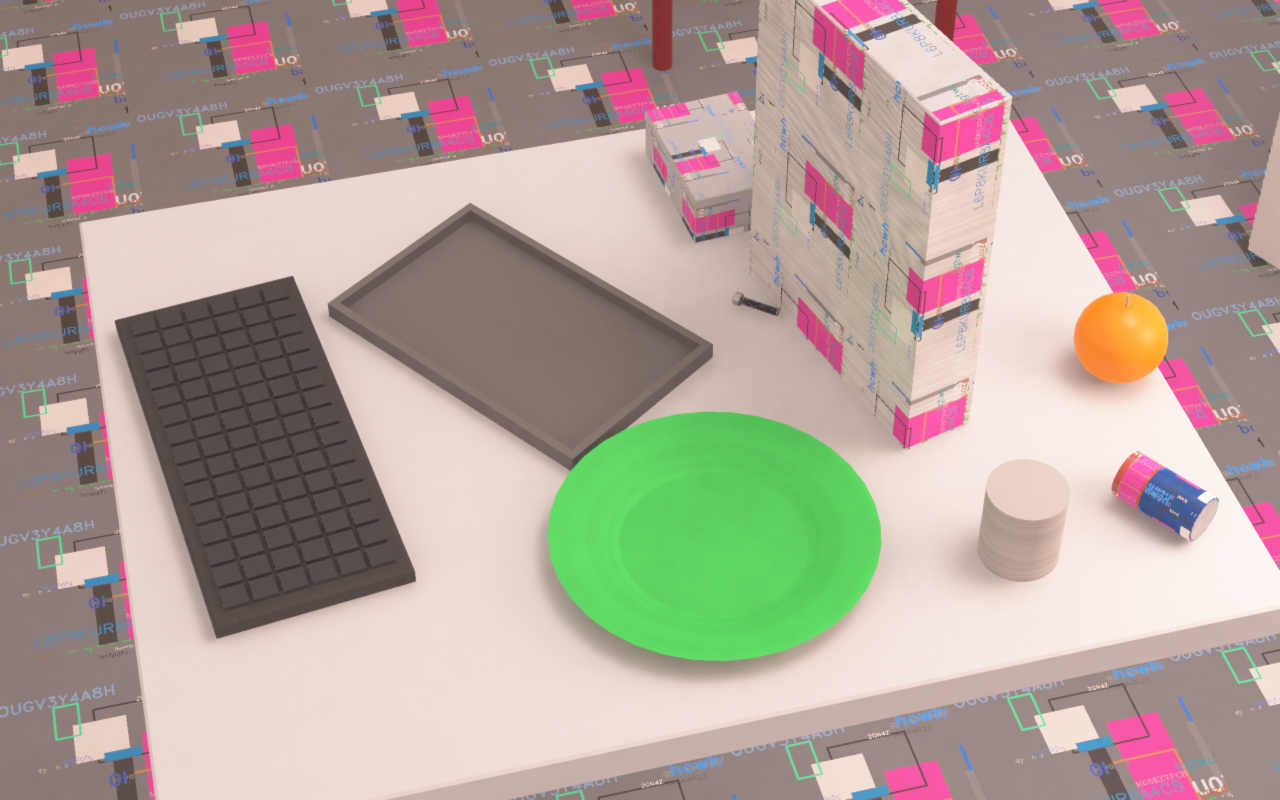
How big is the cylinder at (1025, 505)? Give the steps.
True size ~ 7.7 cm
Opposite edges: (1013, 580), (1033, 460)
Size in pixels = sqrt((1033 - 1013)**2 + (580 - 460)**2) = 122 px
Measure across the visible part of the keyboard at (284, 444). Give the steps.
True size ~ 13.0 cm
Opposite edges: (166, 483), (353, 422)
Size in pixels = sqrt((353 - 166)**2 + (483 - 422)**2) = 197 px
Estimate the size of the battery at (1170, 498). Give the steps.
True size ~ 6.6 cm
Opposite edges: (1119, 468), (1209, 522)
Size in pixels = sqrt((1209 - 1119)**2 + (522 - 468)**2) = 105 px
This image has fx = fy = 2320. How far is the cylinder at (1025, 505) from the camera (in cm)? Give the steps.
Depth = focal length * true size / size in pixels = 2320 * 7.7 / 122 = 146.4 cm
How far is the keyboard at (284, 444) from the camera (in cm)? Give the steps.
Depth = focal length * true size / size in pixels = 2320 * 13.0 / 197 = 153.1 cm
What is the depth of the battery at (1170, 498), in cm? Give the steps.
Depth = focal length * true size / size in pixels = 2320 * 6.6 / 105 = 145.8 cm
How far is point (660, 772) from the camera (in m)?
2.358
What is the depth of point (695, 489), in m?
1.532
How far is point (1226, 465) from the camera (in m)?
2.655
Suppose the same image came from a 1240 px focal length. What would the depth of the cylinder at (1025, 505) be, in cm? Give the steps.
Depth = focal length * true size / size in pixels = 1240 * 7.7 / 122 = 78.3 cm
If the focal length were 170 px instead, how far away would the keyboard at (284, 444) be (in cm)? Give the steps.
Depth = focal length * true size / size in pixels = 170 * 13.0 / 197 = 11.2 cm
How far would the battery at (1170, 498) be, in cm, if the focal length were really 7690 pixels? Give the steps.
Depth = focal length * true size / size in pixels = 7690 * 6.6 / 105 = 483.4 cm
